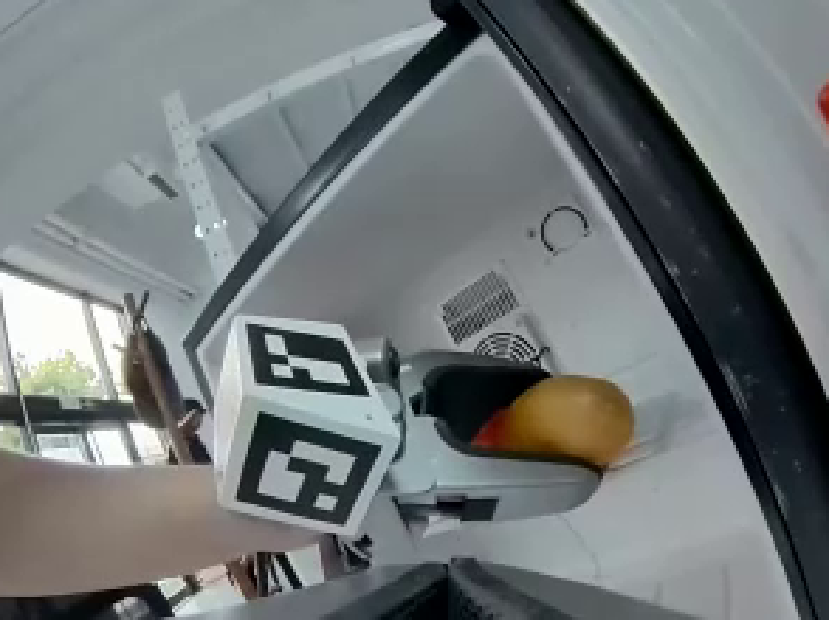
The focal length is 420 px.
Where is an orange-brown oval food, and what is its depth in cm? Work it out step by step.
Pixel: (576, 418)
Edge pixels: (510, 406), (632, 430)
Apparent size = √((632 - 510)² + (430 - 406)²) = 124 px
Physical size ≈ 7.0 cm
Depth = focal length × physical size / apparent size = 420 × 7.0 / 124 = 23.7 cm
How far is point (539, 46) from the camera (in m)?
0.12
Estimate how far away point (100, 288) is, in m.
4.89
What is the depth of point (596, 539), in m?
0.41
